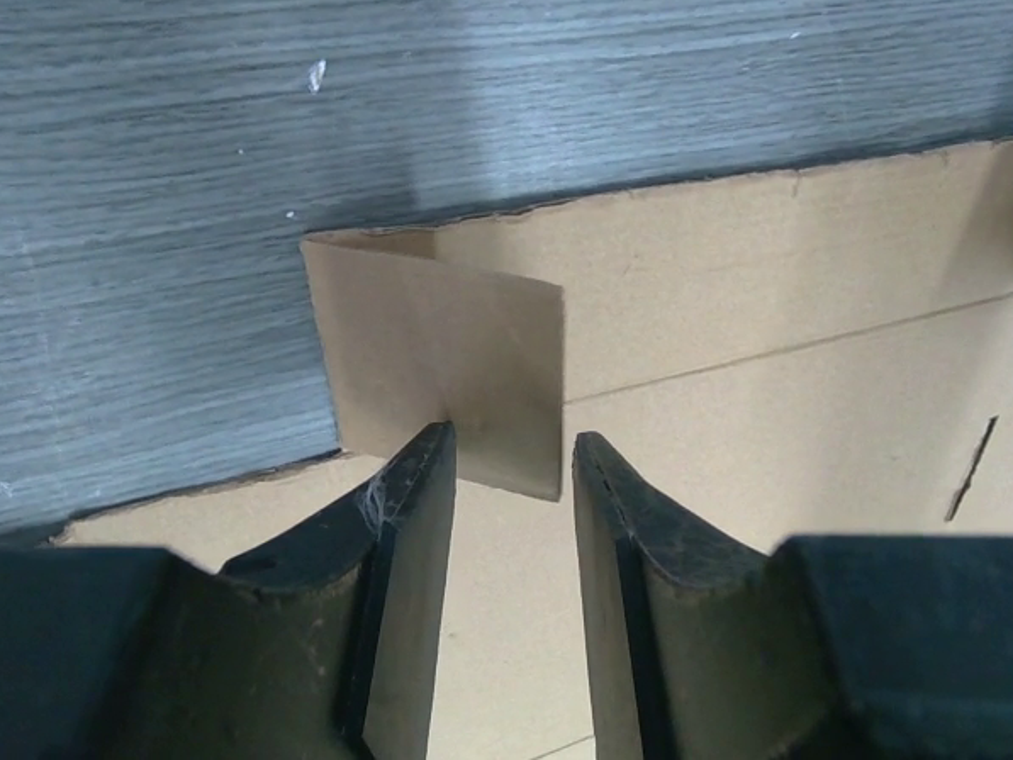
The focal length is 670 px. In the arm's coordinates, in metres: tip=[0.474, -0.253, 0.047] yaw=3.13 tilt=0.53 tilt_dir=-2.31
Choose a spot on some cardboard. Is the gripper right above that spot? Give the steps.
Cardboard: at (679, 280)
Going straight down, the gripper lands at: (507, 431)
Offset right in the picture: about 0.060 m
Offset up in the picture: about 0.019 m
Picture right, in the arm's axes = (cos(yaw), sin(yaw)) = (cos(3.13), sin(3.13)) = (-1.000, 0.012)
Picture up, in the arm's axes = (-sin(yaw), cos(yaw)) = (-0.012, -1.000)
Move = offset right * picture right + offset up * picture up = 0.060 * (-1.000, 0.012) + 0.019 * (-0.012, -1.000) = (-0.060, -0.018) m
New position = tip + move = (0.474, -0.253) + (-0.060, -0.018) = (0.414, -0.271) m
Length of the move = sqrt((-0.060)^2 + (-0.018)^2) = 0.063 m
Lined up (within 0.02 m)? 0.063 >= 0.02, so no
